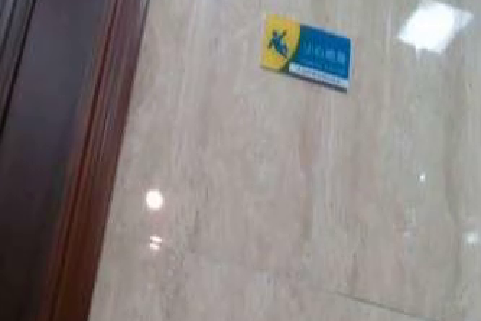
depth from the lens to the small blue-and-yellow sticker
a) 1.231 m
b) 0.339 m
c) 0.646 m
c
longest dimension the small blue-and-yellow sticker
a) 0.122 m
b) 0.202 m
a
